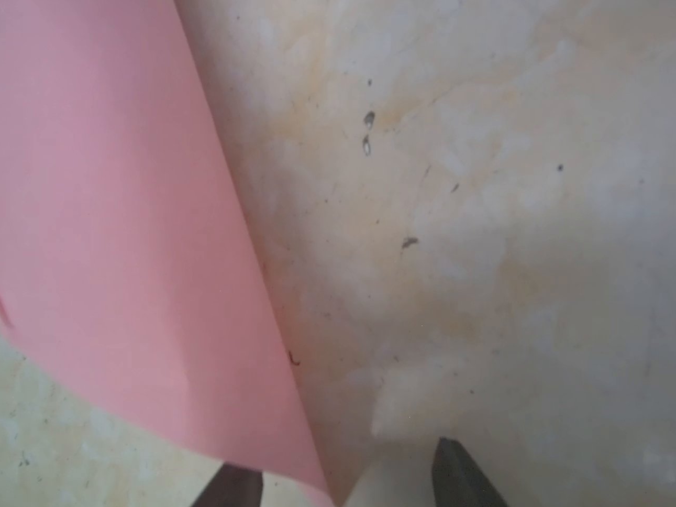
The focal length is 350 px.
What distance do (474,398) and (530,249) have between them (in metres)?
0.039

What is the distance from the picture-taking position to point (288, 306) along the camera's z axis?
114mm

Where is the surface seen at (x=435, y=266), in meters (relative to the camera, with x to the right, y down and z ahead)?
(0.027, 0.003, 0.096)

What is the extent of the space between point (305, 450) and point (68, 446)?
125 millimetres

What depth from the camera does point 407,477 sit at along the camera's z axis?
0.323 ft

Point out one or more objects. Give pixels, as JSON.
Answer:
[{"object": "paper", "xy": [73, 160]}]

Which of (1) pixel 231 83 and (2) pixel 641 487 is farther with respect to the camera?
(1) pixel 231 83

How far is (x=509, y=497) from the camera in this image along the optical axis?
88mm

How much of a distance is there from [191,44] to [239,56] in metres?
0.022

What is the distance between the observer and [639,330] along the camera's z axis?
7.8 centimetres

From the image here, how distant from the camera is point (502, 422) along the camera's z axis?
0.089 metres

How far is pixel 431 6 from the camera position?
0.096 metres

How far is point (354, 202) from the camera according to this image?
0.346ft

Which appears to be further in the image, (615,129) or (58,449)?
(58,449)

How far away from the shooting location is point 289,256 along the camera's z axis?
11.4 centimetres

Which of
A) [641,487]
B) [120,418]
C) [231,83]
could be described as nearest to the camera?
[641,487]

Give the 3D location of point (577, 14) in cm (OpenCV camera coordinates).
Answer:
(5.8, -5.4, 8.2)

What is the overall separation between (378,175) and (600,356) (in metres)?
0.070
